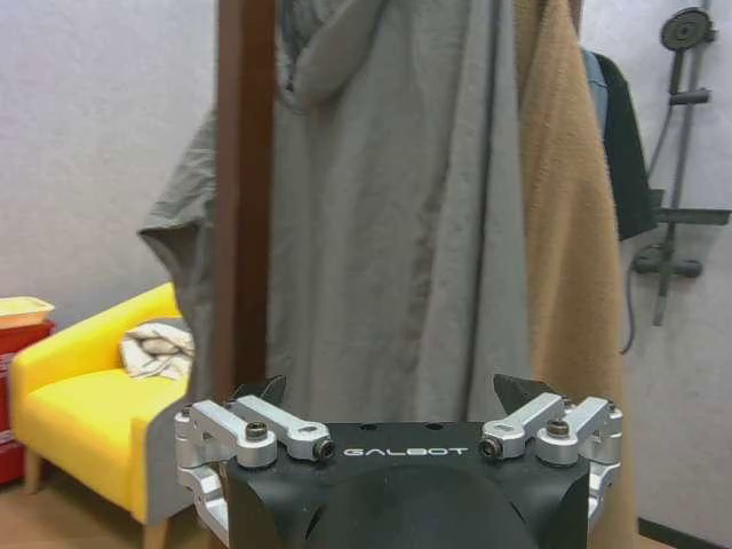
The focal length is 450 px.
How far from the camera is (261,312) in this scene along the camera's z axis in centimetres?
39.9

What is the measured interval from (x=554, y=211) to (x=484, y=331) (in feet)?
0.380

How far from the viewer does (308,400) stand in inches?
17.58

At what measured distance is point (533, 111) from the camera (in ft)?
1.177

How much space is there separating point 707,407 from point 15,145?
2.578 metres

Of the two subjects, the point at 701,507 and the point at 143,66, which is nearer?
the point at 701,507

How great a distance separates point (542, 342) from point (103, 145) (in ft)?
6.854

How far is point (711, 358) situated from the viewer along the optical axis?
4.687 ft

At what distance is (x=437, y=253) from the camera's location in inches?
12.94

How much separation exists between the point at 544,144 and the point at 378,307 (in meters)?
0.192

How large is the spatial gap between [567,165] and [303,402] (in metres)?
0.325

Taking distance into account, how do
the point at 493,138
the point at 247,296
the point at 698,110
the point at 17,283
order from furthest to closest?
the point at 17,283, the point at 698,110, the point at 247,296, the point at 493,138

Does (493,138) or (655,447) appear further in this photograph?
(655,447)

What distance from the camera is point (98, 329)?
1721 mm

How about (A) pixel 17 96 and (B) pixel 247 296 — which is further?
(A) pixel 17 96

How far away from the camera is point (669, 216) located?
1372mm

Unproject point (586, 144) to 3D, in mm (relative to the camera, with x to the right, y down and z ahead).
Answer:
(173, -108, 355)

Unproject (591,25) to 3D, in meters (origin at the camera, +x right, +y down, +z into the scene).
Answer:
(0.775, -0.885, 1.545)

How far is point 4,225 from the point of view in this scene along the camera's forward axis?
1.641m

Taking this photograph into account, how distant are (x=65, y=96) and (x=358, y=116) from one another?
1.903 meters

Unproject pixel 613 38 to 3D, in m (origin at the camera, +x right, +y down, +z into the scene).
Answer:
(0.837, -0.828, 1.521)

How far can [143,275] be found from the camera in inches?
82.66

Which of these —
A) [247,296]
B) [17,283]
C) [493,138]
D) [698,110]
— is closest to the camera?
[493,138]
